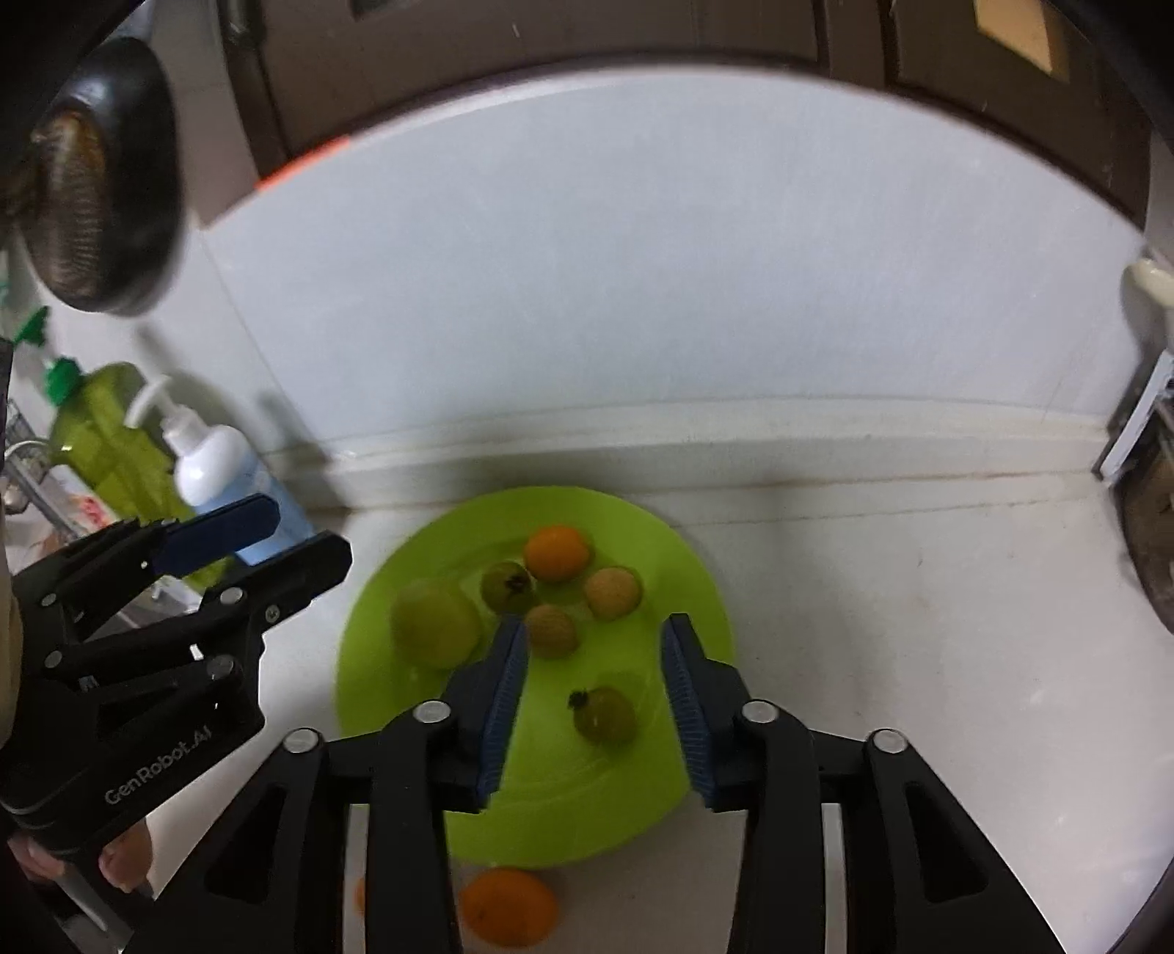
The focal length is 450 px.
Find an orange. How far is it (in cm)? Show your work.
Position in the image: (556, 555)
Endpoints: (526, 568), (584, 539)
Size in the image = √((584 - 526)² + (568 - 539)²) = 65 px
Physical size ≈ 3.6 cm
Distance = focal length · physical size / size in the image = 450 · 3.6 / 65 = 24.9 cm
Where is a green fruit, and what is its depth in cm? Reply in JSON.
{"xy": [605, 717], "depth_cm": 19.0}
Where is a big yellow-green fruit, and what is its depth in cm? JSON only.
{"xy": [434, 617], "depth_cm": 21.1}
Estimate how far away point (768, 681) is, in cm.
21.2
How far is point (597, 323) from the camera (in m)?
0.226
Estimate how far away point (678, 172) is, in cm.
15.9
